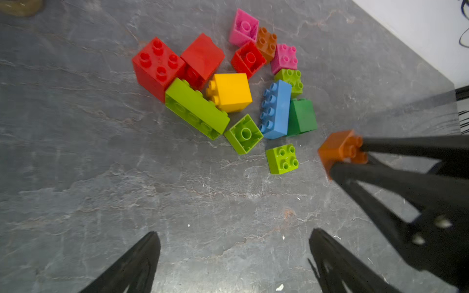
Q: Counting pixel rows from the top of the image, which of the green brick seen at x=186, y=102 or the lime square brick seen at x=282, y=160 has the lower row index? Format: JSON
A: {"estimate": "the green brick"}
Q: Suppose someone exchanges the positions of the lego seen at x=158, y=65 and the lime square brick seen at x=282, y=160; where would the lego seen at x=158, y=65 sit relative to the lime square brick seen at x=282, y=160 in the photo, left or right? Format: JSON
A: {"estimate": "right"}
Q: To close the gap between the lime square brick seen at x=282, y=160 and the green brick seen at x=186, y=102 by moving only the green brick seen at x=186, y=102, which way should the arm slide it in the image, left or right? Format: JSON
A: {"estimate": "right"}
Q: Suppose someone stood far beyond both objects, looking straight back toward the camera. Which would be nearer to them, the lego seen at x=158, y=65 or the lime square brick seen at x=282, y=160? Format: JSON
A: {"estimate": "the lime square brick"}
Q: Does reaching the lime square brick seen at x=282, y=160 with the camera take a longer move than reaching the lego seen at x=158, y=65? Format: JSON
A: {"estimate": "yes"}
